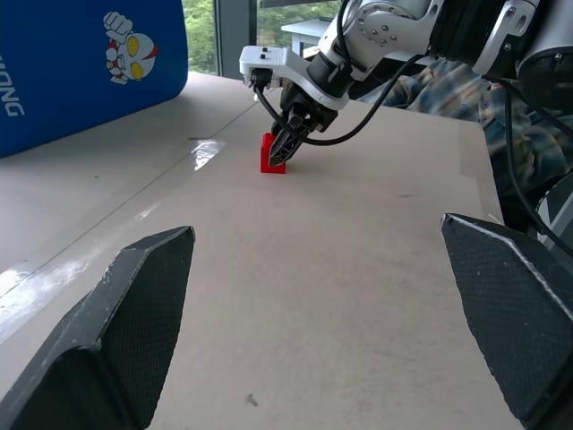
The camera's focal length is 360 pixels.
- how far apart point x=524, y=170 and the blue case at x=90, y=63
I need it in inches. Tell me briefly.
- Somewhere around 33.5 inches.
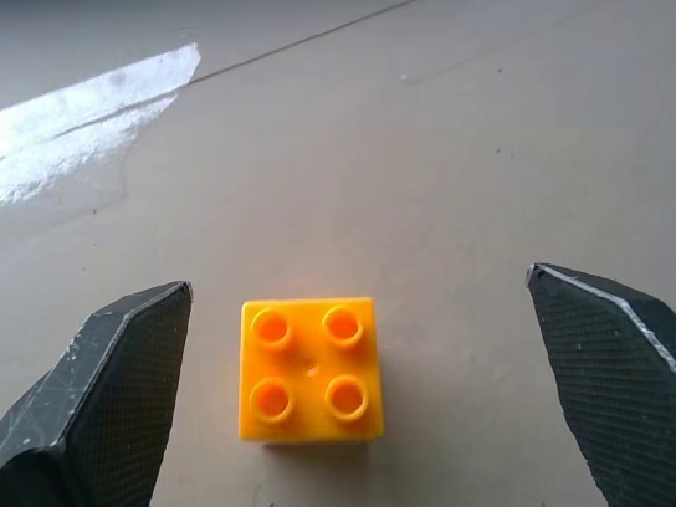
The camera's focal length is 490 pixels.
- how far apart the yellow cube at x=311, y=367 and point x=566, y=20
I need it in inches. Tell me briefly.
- Somewhere around 7.7 inches.
